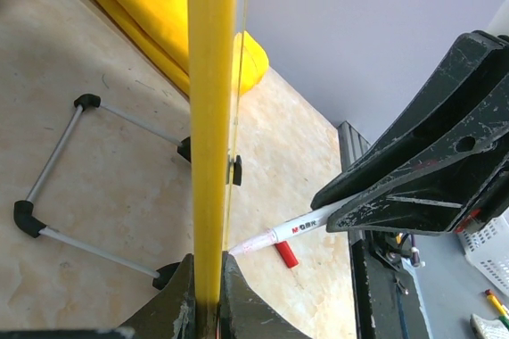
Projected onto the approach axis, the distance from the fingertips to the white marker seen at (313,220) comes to 5.8 cm.
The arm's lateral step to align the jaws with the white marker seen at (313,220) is 6.0 cm to the right.
